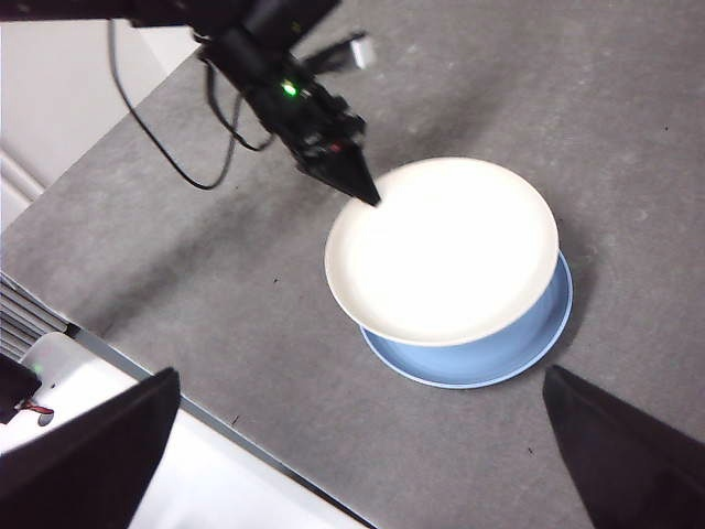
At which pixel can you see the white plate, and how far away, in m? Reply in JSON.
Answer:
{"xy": [441, 248], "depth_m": 0.441}

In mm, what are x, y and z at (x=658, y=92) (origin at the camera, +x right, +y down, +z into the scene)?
(340, -196, 571)

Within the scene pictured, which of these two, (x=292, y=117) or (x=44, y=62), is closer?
(x=292, y=117)

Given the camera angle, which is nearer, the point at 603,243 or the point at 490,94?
the point at 603,243

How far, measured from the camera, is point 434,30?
75.2 cm

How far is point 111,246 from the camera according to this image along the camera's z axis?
2.179ft

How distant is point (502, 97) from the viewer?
63.2cm

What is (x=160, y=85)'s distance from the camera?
870mm

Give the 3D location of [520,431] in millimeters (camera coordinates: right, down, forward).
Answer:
(130, 138, 408)

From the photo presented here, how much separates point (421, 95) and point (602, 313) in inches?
15.02

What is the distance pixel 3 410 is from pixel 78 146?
1.057m

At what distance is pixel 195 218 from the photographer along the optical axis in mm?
652

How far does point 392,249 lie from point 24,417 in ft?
1.435

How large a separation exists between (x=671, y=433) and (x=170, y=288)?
581 millimetres

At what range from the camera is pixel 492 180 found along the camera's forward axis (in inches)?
17.19

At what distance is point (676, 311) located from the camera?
42.9cm

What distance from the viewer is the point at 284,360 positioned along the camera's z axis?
1.641ft

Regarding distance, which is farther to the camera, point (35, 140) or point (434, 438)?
point (35, 140)

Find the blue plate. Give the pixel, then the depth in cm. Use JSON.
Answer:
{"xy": [507, 357], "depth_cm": 43.6}
